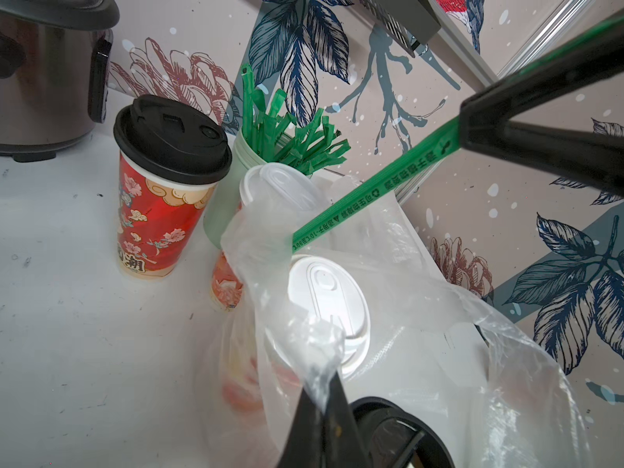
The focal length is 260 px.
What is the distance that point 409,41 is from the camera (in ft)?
1.514

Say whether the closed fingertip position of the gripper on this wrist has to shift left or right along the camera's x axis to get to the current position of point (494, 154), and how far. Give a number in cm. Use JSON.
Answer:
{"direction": "right", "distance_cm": 6.6}

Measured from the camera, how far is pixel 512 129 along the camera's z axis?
0.302ft

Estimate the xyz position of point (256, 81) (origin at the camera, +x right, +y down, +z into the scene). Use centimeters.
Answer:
(-12.3, -32.1, 58.9)

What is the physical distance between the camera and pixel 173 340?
0.288 metres

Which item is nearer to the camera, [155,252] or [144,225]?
[144,225]

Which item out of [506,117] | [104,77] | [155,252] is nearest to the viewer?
[506,117]

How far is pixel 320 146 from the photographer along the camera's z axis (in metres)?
0.331

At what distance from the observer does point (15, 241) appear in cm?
26.8

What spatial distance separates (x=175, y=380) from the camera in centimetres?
26.8

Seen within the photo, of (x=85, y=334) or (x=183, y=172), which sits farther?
(x=85, y=334)

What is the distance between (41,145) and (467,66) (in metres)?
0.858

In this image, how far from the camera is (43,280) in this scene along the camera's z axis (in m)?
0.261

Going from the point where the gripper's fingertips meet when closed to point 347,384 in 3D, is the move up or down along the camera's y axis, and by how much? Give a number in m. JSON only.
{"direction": "down", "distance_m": 0.082}

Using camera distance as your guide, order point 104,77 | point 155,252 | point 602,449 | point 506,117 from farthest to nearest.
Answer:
point 602,449, point 104,77, point 155,252, point 506,117

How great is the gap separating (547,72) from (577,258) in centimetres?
69.5

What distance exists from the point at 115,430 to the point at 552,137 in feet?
1.105

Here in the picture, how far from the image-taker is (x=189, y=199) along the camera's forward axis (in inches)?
8.99

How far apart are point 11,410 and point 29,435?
2.2 cm

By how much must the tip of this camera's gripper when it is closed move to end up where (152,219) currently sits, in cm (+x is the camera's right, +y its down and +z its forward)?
(-14.3, -6.1, 14.0)

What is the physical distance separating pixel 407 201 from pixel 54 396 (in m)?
0.963

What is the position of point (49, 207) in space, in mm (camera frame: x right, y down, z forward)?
(-295, -28, 304)

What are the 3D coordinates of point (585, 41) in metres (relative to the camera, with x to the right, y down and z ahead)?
(0.078, -0.051, 0.072)

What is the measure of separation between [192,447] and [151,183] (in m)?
0.221

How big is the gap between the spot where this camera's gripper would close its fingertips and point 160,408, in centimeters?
23.2

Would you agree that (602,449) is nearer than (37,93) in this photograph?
No

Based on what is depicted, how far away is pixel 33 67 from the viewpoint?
0.255m
